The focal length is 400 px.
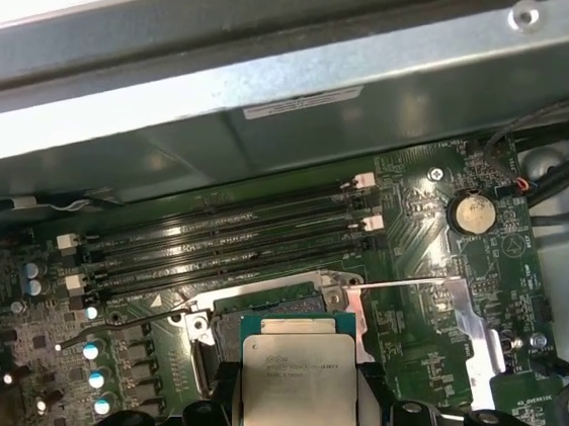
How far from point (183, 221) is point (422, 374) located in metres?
0.147

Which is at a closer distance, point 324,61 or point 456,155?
point 324,61

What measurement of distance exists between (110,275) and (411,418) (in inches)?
6.31

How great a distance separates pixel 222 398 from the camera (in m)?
0.125

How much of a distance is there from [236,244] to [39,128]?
15.0 centimetres

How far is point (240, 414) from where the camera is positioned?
145 mm

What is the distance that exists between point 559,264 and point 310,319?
0.513 ft

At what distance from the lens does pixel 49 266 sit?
0.679 feet

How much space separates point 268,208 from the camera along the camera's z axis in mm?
207

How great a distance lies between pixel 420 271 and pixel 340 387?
84mm

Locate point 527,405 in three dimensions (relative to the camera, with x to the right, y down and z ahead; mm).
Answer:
(127, 100, 207)

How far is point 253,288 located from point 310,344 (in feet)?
0.198

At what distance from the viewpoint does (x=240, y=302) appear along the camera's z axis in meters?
0.206

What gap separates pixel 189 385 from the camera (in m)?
0.206

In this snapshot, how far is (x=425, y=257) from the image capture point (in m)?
0.209

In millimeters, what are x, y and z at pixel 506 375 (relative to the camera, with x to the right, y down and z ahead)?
(115, 85, 207)

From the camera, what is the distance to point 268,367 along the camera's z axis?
0.496 ft

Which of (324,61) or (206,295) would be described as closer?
(324,61)

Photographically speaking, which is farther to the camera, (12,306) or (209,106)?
(12,306)

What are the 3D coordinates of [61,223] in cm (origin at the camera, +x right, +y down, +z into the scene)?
(-11.8, 0.5, 20.8)

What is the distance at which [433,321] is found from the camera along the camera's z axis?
0.682ft
